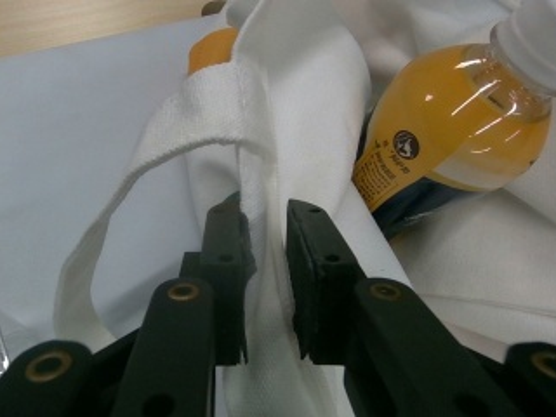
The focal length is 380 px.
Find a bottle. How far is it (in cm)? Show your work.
Position in the image: (459, 124)
Opposite edges: (451, 48), (518, 173)
Span in the image = sqrt((518 - 451)**2 + (173 - 48)**2) = 142 px
True span ~ 5.1 cm
Distance from the camera = focal length * true span / span in the image = 380 * 5.1 / 142 = 13.6 cm
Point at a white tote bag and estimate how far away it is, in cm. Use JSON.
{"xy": [291, 162], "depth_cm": 14.1}
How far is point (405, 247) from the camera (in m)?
0.215
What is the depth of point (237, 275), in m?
0.077
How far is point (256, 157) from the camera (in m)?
0.099
